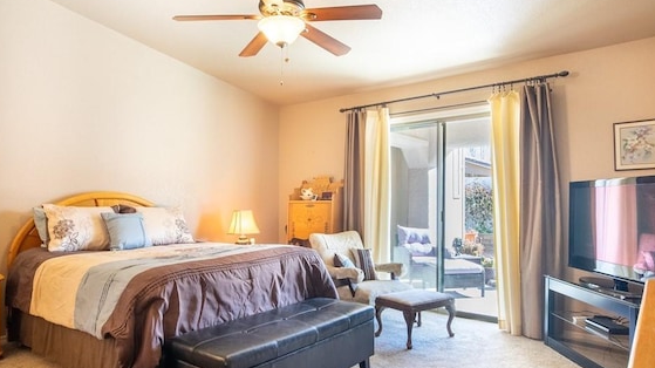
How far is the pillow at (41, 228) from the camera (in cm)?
315.4
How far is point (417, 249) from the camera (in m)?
4.797
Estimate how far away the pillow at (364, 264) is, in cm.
422.3
